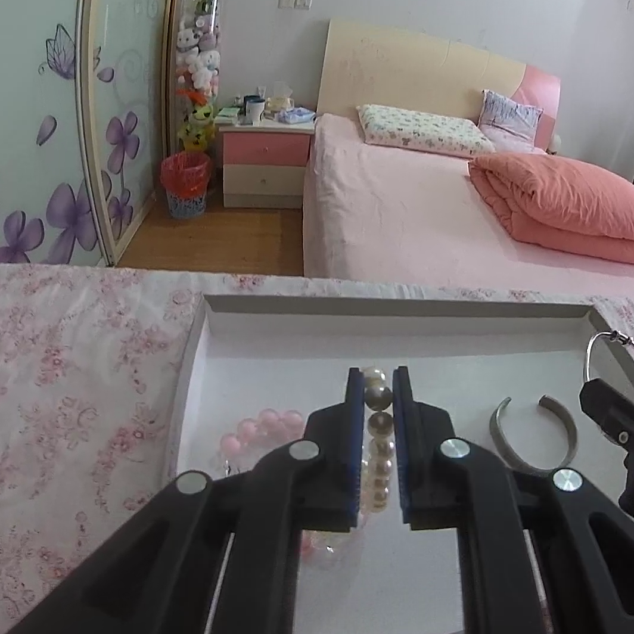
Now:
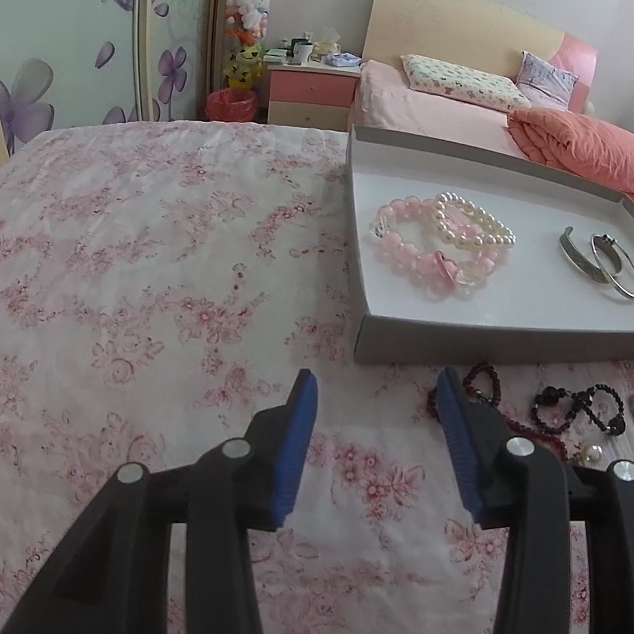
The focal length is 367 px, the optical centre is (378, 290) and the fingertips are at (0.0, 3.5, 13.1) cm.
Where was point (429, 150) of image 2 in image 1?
[315, 312]
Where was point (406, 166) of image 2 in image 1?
[282, 336]
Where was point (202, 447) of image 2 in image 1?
out of view
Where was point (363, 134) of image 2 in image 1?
[219, 301]
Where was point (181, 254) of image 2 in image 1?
[34, 490]
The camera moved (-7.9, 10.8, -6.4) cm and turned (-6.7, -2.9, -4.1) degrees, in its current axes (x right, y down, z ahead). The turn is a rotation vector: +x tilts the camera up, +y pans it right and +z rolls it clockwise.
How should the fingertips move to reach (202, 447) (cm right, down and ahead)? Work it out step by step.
In image 1: out of view, so can't triangulate
Estimated depth ≈ 12.7 cm
Right of the camera ≈ -7.2 cm
Down from the camera ≈ 6.4 cm
From the fingertips = (right, down, depth) - fingertips = (-7.2, 6.4, 12.7) - (0.0, 3.5, 13.1) = (-7.2, 2.9, -0.4) cm
Would closing now pinch that exact spot? no
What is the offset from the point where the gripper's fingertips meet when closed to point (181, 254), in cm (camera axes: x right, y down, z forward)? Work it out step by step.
In image 1: (34, 490)
Lens distortion: too large to triangulate
Estimated depth ≈ 19.7 cm
Right of the camera ≈ -11.8 cm
Down from the camera ≈ -2.2 cm
From the fingertips = (right, down, depth) - fingertips = (-11.8, -2.2, 19.7) - (0.0, 3.5, 13.1) = (-11.8, -5.7, 6.6) cm
Would closing now pinch that exact spot? no
